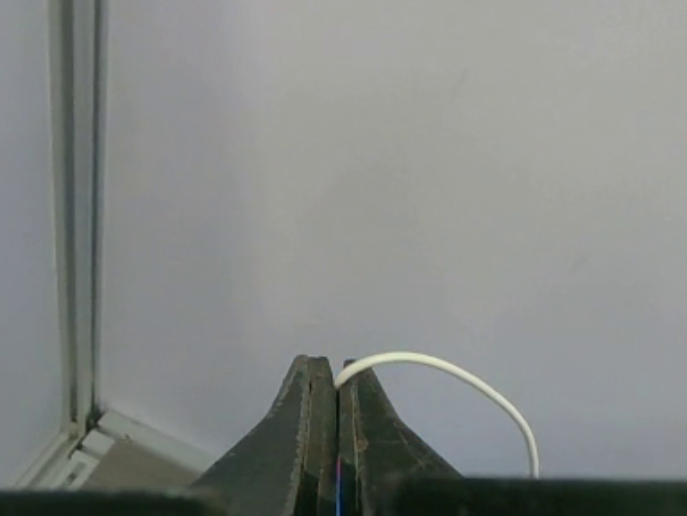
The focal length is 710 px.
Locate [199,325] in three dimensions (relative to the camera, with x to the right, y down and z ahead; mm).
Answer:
(-135, 63, 660)

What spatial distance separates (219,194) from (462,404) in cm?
27.3

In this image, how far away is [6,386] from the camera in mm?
615

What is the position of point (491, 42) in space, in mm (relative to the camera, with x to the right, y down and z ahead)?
(92, -133, 439)

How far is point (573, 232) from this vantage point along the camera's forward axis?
490 mm

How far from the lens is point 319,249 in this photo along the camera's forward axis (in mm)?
569

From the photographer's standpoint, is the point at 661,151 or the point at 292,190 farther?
the point at 292,190

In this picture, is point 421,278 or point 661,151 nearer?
point 661,151

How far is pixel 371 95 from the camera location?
0.484m

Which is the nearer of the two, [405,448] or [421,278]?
[405,448]

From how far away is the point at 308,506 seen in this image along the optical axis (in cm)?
7.6

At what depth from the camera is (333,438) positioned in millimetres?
102

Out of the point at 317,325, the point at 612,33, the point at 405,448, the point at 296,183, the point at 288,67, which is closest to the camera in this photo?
the point at 405,448

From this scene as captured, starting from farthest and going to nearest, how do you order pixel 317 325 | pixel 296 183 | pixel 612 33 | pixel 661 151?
1. pixel 317 325
2. pixel 296 183
3. pixel 661 151
4. pixel 612 33

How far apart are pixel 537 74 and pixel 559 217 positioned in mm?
102

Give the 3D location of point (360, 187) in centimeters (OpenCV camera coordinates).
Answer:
(1.3, -5.2, 52.6)

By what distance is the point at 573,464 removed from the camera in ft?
1.985

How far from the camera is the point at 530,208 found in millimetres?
491

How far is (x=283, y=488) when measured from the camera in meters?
0.079

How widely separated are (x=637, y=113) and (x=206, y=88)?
29.8cm

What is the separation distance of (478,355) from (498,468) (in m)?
0.131

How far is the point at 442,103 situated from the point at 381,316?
19.3cm

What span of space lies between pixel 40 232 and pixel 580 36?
431 millimetres
